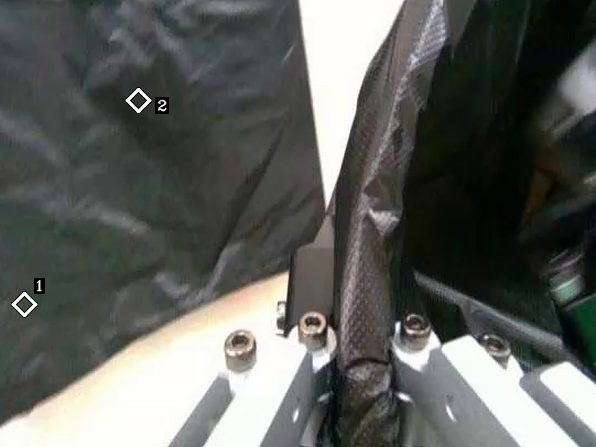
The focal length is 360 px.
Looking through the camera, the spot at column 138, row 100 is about 31.5 cm away.
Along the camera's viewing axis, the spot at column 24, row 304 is 26.9 cm out.
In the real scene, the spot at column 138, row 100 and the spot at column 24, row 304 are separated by 14.7 cm, point to point.
